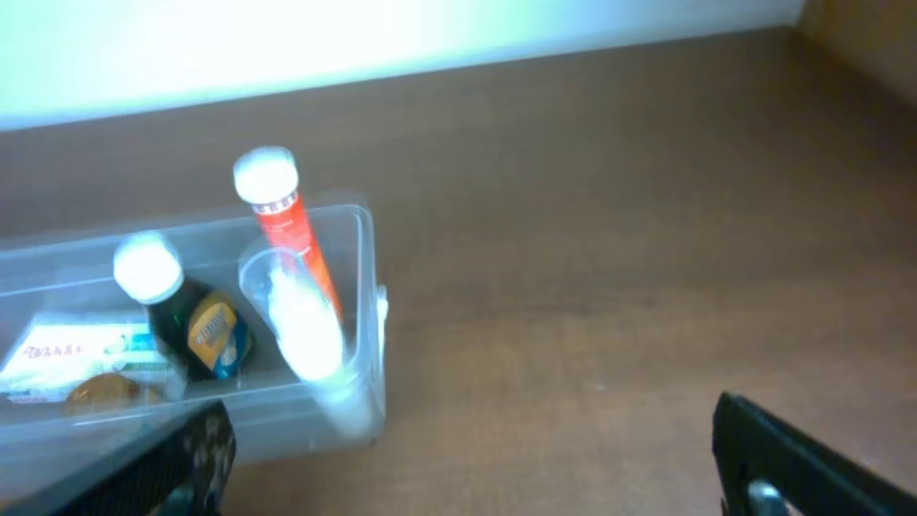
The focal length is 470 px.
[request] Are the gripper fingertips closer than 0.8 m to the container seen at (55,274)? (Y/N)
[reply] Y
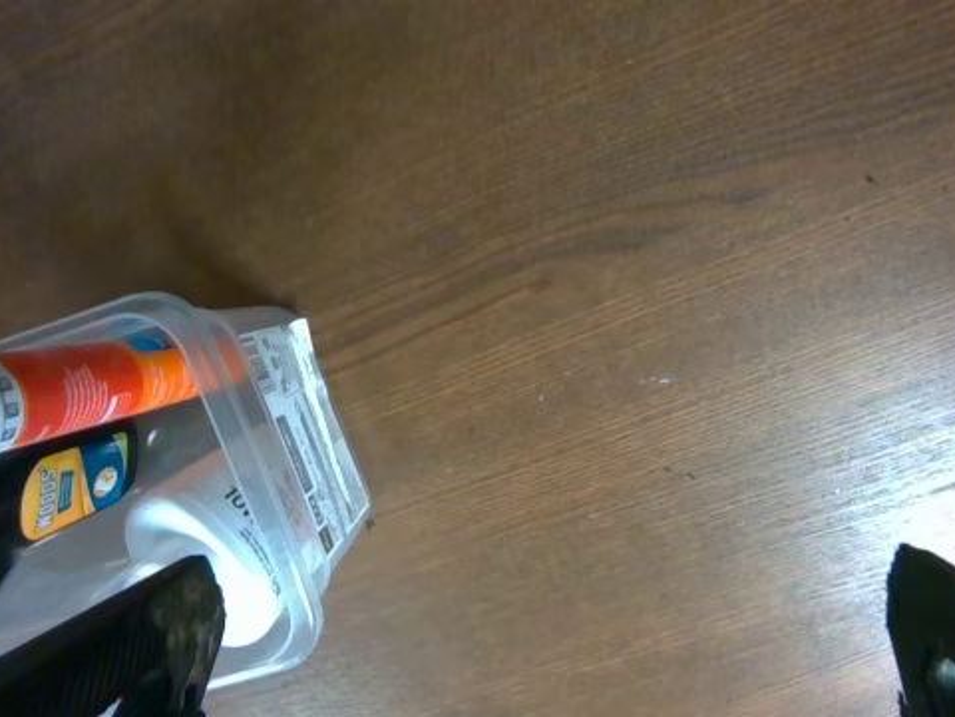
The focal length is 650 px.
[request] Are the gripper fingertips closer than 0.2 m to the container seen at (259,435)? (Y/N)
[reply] Y
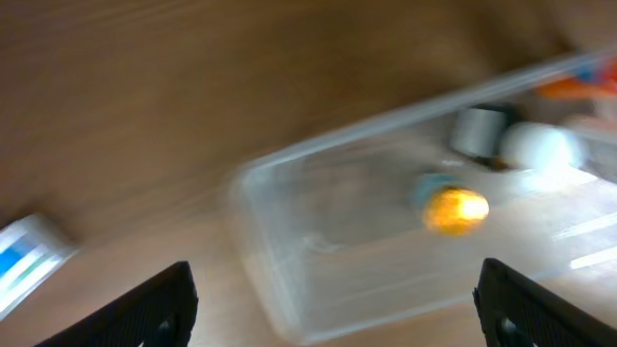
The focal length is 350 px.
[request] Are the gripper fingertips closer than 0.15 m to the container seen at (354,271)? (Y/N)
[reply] N
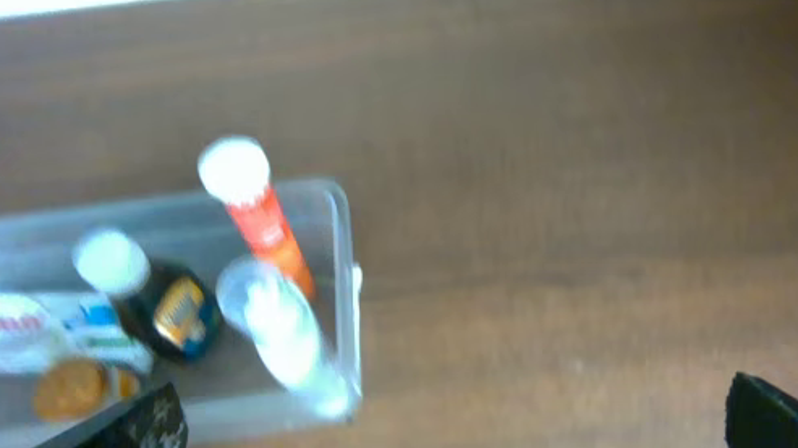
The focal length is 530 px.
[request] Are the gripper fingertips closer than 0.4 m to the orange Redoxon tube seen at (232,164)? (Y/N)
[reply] Y
